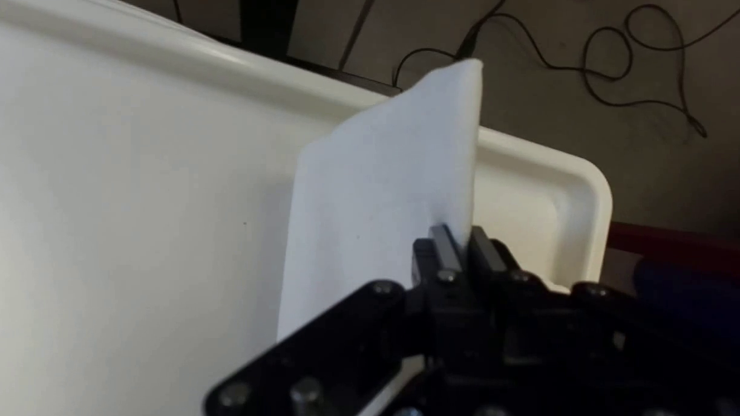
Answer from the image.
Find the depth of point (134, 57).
247 mm
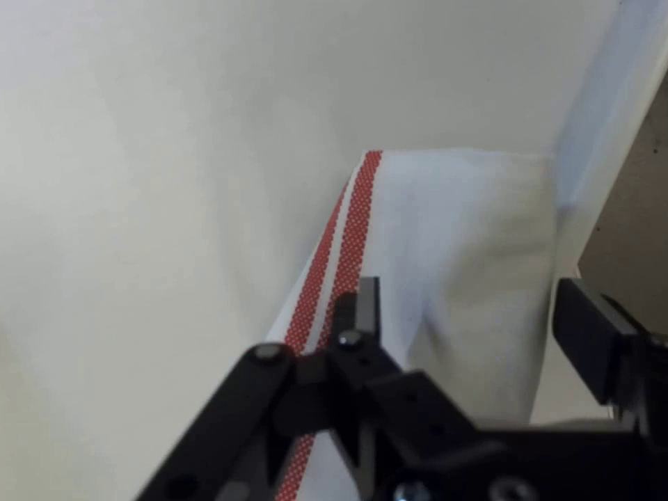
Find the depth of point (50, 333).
262 mm
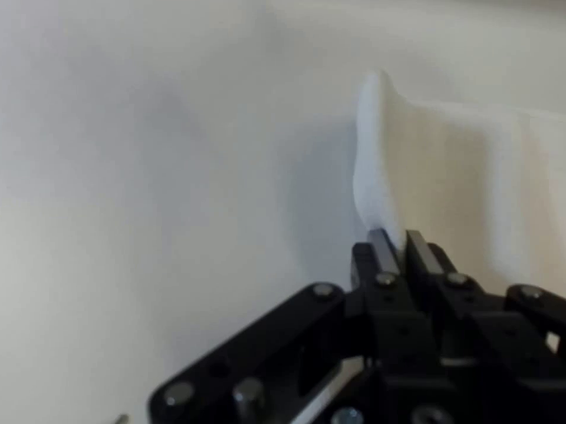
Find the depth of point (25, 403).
205 mm
